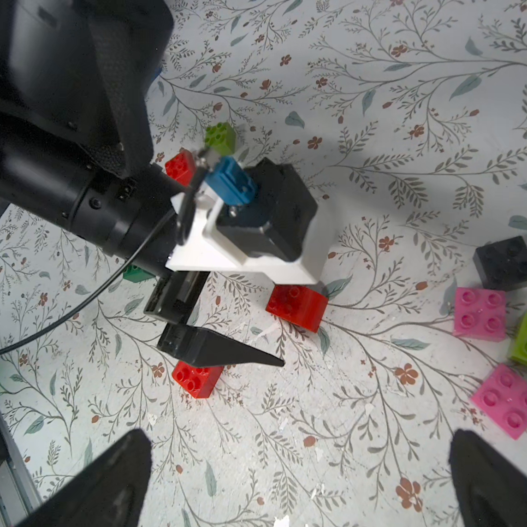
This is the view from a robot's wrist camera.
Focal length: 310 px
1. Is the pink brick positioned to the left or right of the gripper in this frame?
right
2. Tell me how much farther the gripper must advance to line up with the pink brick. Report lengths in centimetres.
8.2 cm
